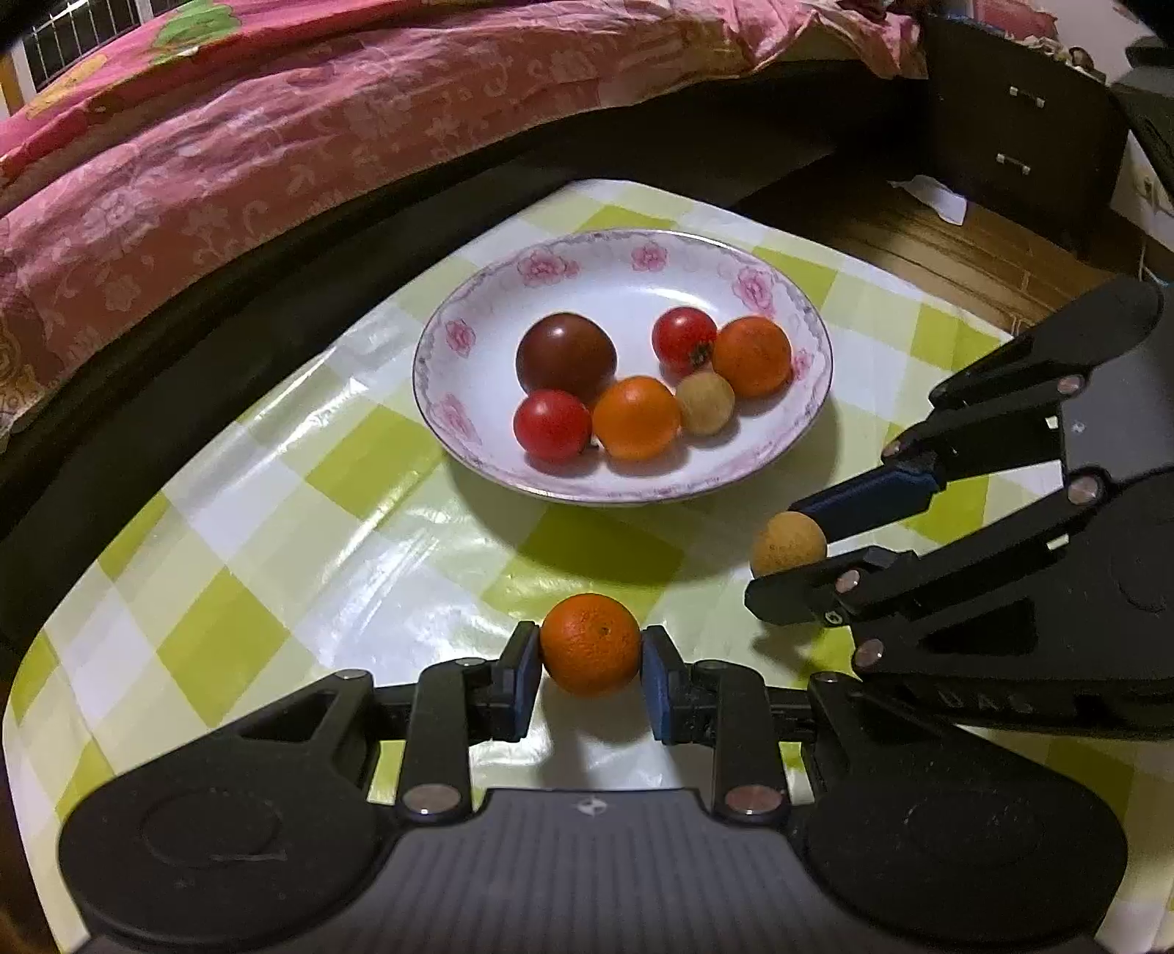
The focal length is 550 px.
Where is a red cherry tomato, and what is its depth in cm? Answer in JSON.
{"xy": [552, 422], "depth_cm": 20.0}
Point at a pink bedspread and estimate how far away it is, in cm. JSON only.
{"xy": [221, 124], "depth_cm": 18.7}
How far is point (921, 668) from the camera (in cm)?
8.4
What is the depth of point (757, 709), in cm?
8.8
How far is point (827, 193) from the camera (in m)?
0.924
